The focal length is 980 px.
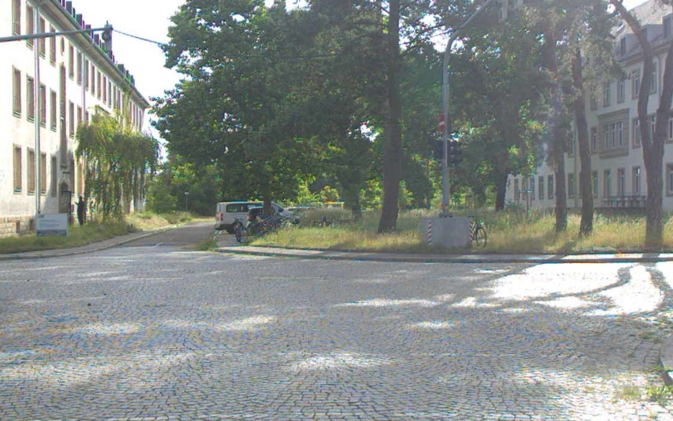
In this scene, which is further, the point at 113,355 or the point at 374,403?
the point at 113,355

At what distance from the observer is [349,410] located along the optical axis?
23.8 feet

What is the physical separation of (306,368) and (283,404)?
5.25ft

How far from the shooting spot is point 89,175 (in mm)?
60261

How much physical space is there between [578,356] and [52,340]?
19.4 ft

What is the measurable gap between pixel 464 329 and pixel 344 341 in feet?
6.52

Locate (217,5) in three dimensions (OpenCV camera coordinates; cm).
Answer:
(-627, -1032, 5153)

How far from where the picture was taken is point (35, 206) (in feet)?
164

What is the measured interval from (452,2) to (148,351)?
86.9 feet

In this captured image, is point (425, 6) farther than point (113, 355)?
Yes

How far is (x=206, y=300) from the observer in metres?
15.8

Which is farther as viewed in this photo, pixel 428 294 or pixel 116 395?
pixel 428 294

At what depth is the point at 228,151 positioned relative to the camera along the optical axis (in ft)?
164

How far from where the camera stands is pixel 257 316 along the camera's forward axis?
13420 millimetres

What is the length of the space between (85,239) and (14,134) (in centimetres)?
644

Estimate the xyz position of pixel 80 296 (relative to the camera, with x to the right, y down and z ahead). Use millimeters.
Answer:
(-4434, 1420, 16932)

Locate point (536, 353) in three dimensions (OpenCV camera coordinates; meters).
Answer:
(2.11, 1.44, 10.33)

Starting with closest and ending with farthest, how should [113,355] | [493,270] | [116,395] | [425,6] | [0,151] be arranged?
[116,395], [113,355], [493,270], [425,6], [0,151]

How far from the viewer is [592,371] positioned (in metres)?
9.35

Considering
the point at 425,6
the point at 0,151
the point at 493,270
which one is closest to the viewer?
the point at 493,270

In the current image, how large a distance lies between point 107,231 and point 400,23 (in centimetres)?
1912

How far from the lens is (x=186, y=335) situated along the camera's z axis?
11.6 m

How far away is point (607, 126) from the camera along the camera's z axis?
3090 inches
